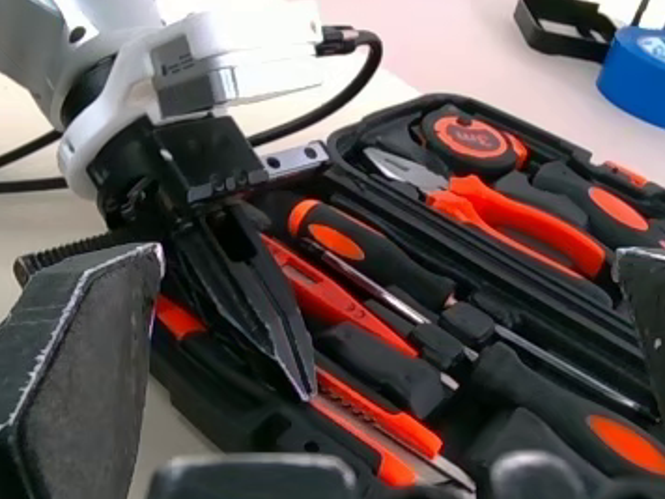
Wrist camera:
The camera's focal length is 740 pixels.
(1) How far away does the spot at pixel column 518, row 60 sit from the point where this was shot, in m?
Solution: I'd estimate 0.639 m.
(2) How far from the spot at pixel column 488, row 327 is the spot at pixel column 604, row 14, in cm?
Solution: Just about 52.7 cm.
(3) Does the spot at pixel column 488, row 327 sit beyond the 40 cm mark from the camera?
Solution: No.
